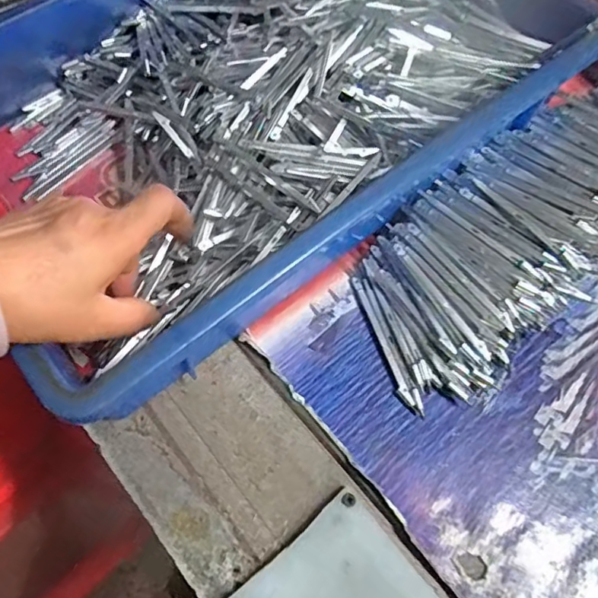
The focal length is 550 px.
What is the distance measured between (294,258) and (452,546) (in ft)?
0.574

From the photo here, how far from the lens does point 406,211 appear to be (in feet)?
1.208

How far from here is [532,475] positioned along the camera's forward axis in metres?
0.321

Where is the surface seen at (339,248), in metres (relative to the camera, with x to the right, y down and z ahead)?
(0.027, -0.034, 0.377)

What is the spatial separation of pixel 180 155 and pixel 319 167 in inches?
3.81

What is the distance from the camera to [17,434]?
47.3 centimetres

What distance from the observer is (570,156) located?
38.9 centimetres

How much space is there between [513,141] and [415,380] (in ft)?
0.621

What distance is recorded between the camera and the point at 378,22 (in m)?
0.401

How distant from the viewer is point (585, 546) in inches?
11.94

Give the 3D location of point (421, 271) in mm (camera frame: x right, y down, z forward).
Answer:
(77, -17, 354)

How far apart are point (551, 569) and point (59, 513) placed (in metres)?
0.639

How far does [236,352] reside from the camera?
0.347 metres

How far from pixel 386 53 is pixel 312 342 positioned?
209mm

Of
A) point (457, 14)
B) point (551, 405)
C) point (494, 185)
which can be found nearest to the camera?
point (551, 405)

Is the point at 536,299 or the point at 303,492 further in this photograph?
the point at 536,299

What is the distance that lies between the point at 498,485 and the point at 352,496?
83 millimetres

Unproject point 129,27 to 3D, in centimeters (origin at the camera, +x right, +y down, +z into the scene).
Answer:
(-13.4, -21.4, 42.2)

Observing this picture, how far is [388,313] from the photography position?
0.354 m

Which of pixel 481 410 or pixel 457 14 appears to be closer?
pixel 481 410

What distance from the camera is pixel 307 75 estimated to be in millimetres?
380

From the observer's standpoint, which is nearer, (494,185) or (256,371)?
(256,371)

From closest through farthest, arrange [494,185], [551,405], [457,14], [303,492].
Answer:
1. [303,492]
2. [551,405]
3. [494,185]
4. [457,14]
